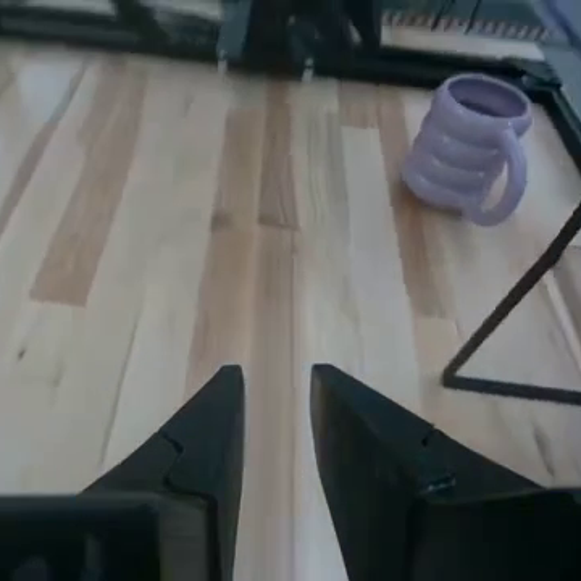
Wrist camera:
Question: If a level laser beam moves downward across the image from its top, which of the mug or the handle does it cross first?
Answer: the mug

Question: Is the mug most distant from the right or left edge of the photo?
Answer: left

